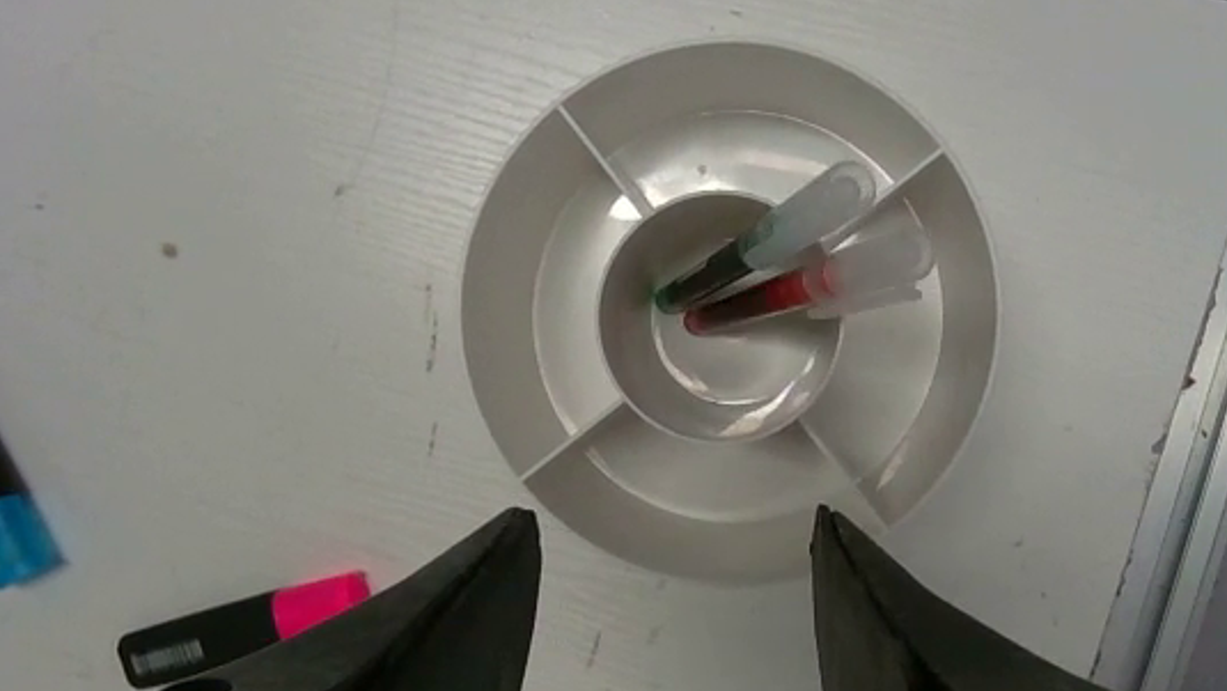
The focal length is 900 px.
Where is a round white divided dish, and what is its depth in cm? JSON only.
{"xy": [682, 152], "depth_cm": 30.5}
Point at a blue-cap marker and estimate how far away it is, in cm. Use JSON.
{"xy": [14, 545], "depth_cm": 35.4}
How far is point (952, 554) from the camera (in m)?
0.342
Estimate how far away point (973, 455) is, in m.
0.338
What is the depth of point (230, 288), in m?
0.350
